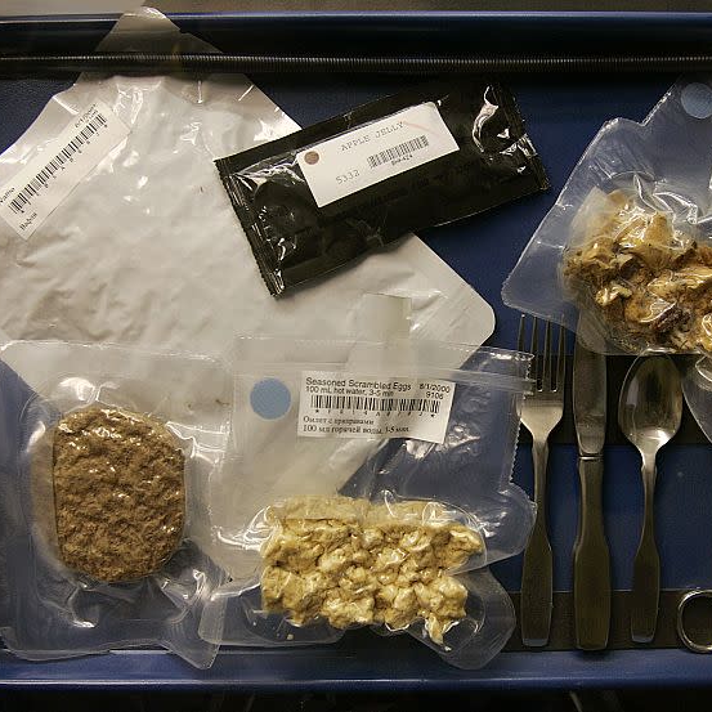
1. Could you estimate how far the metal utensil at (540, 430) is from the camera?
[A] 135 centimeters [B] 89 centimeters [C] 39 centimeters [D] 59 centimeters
D
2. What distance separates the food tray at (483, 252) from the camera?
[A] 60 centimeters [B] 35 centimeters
A
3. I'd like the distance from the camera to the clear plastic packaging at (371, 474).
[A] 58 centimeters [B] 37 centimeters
A
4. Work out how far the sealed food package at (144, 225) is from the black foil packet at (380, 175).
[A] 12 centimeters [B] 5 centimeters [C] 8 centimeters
A
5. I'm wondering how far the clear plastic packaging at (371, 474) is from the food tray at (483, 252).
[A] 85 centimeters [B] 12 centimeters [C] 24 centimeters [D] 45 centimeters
B
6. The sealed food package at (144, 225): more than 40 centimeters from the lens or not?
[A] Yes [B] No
A
